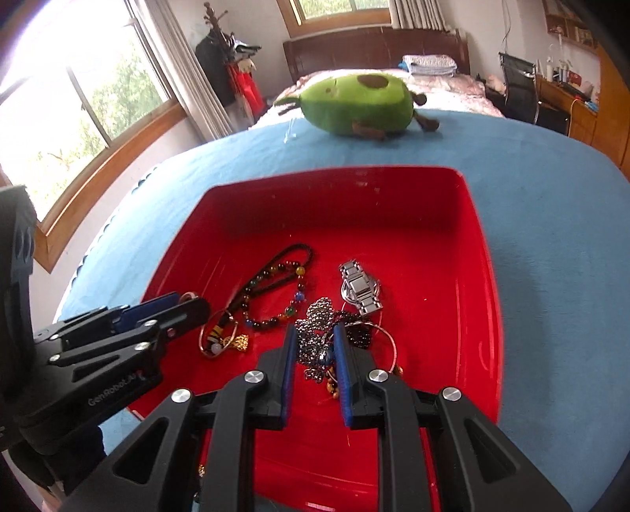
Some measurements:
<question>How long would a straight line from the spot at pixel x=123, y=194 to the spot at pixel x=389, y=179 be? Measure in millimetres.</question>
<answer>1574 millimetres.</answer>
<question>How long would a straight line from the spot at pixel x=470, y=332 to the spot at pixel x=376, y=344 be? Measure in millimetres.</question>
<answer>69 millimetres.</answer>
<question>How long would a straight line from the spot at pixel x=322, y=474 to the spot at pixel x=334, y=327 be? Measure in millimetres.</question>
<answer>114 millimetres.</answer>
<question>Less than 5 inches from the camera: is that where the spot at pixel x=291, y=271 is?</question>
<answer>No.</answer>
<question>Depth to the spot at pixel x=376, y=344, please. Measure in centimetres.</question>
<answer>16.7 centimetres.</answer>
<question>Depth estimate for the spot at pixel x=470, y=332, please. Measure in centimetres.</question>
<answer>13.2 centimetres.</answer>
